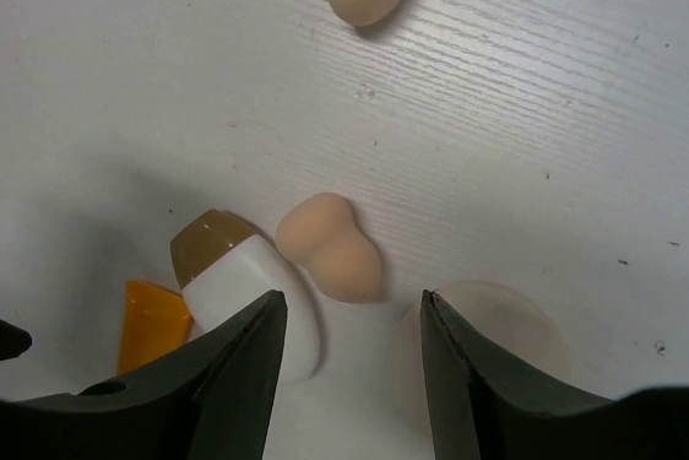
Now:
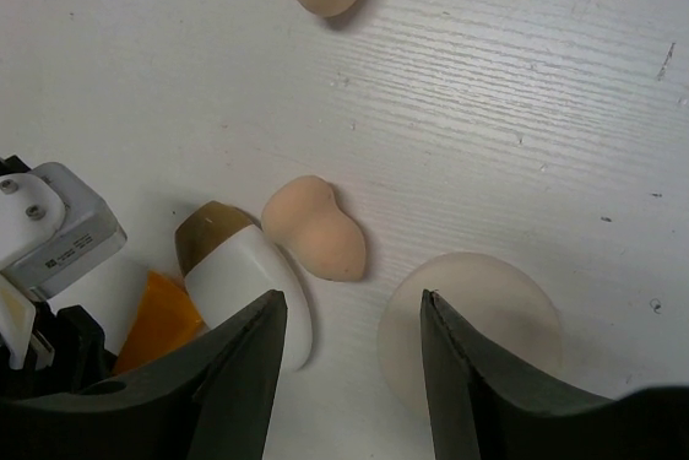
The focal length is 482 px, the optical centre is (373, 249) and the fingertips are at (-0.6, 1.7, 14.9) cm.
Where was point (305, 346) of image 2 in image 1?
[312, 360]
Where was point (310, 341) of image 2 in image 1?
[317, 356]
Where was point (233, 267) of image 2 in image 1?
[237, 281]
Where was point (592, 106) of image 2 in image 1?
[623, 150]
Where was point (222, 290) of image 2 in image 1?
[224, 304]
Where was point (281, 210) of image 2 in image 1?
[298, 230]
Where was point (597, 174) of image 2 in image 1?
[620, 218]
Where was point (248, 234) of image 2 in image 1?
[254, 246]
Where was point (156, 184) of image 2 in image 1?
[150, 180]
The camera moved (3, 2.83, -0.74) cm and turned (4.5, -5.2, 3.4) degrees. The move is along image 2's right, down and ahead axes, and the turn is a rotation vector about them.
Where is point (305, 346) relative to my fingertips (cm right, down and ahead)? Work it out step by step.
Same point in image 1: (312, 360)
Lens distortion: small
Corrected for the turn = (312, 360) rotated by (-4.5, 5.2, -3.4) degrees = (363, 402)
Parallax in x = 363 − 305 = 58 px
Pixels from centre = 363 − 373 = -10 px
Depth = (focal length × move right − pixels from centre × move ahead) / parallax = (482 × 3 − (-10) × (-0.74)) / 58 = (1446 − 7.4) / 58 = 1438.6 / 58 = 24.8 cm
Right of the camera = (x − centre x) × depth / focal length = (305 − 373) × 24.8 / 482 = -3.5 cm
Down from the camera = (y − centre y) × depth / focal length = (346 − 249) × 24.8 / 482 = 5.0 cm
From the fingertips = (right, down, depth) − fingertips = (-3.5, 5.0, 24.8) − (-0.6, 1.7, 14.9) = (-2.9, 3.3, 9.9) cm
Between the fingers? no
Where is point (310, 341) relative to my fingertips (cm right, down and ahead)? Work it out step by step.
Same point in image 1: (317, 356)
Lens distortion: small
Corrected for the turn = (317, 356) rotated by (-4.5, 5.2, -3.4) degrees = (368, 398)
Parallax in x = 368 − 310 = 58 px
Pixels from centre = 368 − 373 = -5 px
Depth = (focal length × move right − pixels from centre × move ahead) / parallax = (482 × 3 − (-5) × (-0.74)) / 58 = (1446 − 3.7) / 58 = 1442.3 / 58 = 24.9 cm
Right of the camera = (x − centre x) × depth / focal length = (310 − 373) × 24.9 / 482 = -3.3 cm
Down from the camera = (y − centre y) × depth / focal length = (341 − 249) × 24.9 / 482 = 4.8 cm
From the fingertips = (right, down, depth) − fingertips = (-3.3, 4.8, 24.9) − (-0.6, 1.7, 14.9) = (-2.7, 3.1, 10.0) cm
Between the fingers? no
